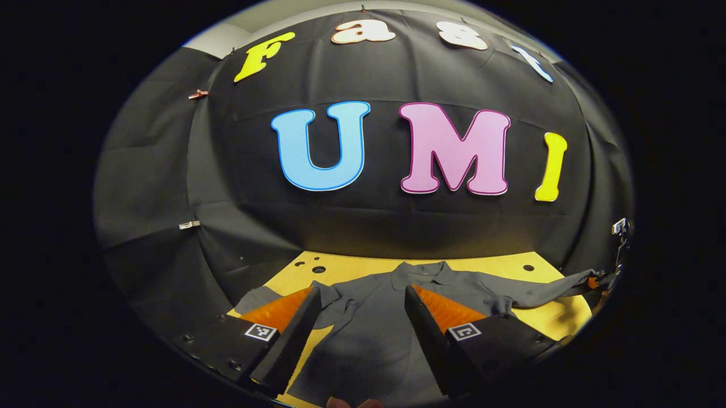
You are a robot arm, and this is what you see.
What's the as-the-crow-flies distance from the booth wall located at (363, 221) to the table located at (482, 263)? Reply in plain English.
The distance is about 0.501 metres.
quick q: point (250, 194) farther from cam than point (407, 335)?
yes
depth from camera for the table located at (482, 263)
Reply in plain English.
I'd say 0.560 metres.
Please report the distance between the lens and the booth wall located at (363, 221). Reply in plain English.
That's 0.600 metres.
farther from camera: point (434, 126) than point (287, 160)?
no
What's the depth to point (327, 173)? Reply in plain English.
Estimated at 0.544 metres.
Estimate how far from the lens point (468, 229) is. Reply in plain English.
0.548 metres, roughly.
